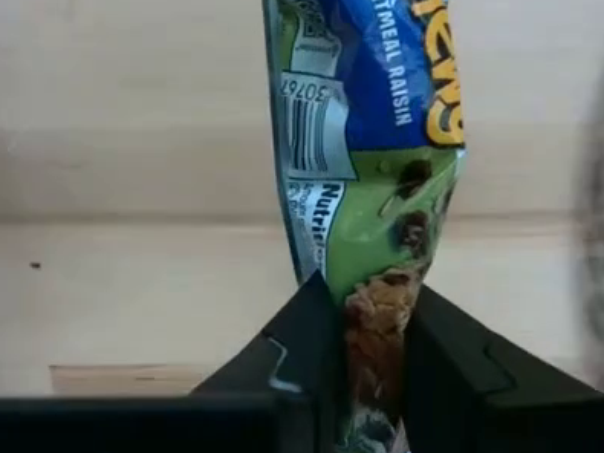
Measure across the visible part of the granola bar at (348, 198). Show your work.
Physical span ≈ 3.2 cm
Edge pixels: (280, 203), (453, 191)
Span in pixels = √((453 - 280)² + (203 - 191)²) = 173 px
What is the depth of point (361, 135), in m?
0.08
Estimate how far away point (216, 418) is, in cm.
3.4
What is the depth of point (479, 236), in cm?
17.1
